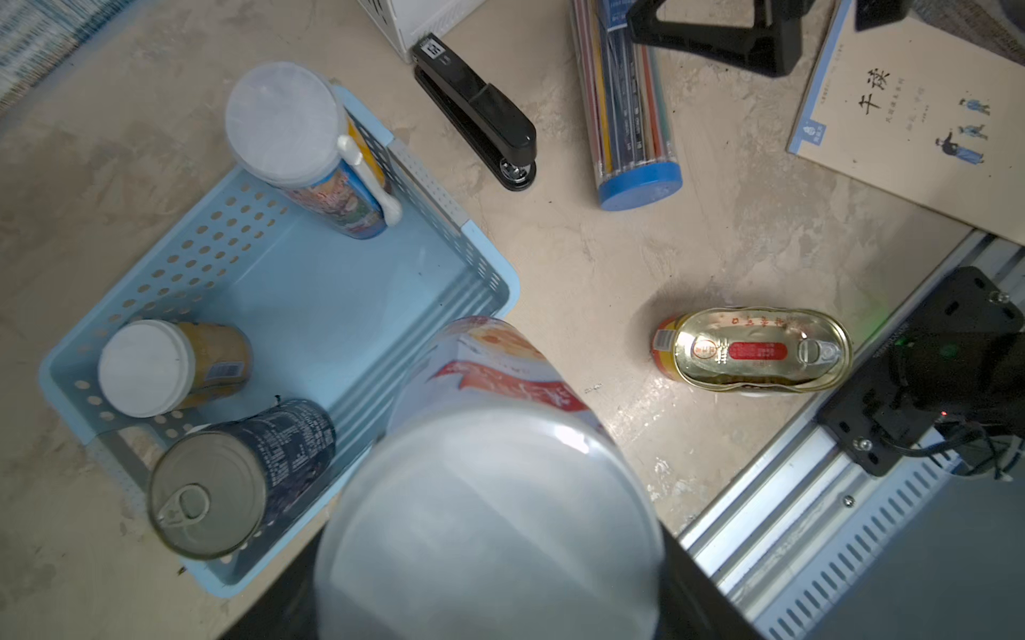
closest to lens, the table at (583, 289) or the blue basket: the blue basket
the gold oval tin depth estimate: 29.8 centimeters
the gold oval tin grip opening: 6.4 centimeters
